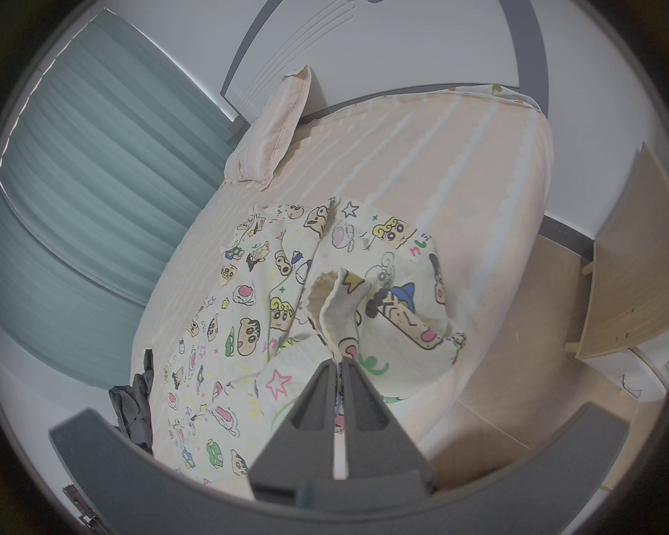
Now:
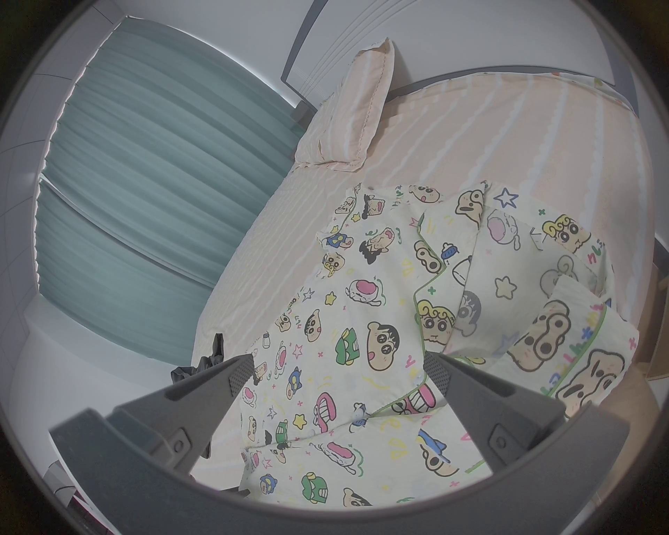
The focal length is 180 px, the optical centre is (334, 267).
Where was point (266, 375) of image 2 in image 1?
[183, 378]
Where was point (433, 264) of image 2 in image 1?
[285, 269]
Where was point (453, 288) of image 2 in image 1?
[295, 286]
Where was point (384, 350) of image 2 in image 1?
[250, 340]
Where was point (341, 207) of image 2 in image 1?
[243, 223]
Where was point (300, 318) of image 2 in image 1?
[205, 323]
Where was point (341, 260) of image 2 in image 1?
[235, 270]
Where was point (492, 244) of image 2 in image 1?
[331, 249]
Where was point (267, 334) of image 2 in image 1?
[182, 341]
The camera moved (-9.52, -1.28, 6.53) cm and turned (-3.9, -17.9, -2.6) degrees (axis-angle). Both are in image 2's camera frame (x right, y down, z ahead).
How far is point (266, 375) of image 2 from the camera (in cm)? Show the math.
Match in image 1: (183, 378)
Lens distortion: too large to triangulate
Depth ≈ 31.4 cm
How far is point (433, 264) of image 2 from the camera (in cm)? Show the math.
Match in image 1: (285, 269)
Lens distortion: too large to triangulate
Depth ≈ 17.9 cm
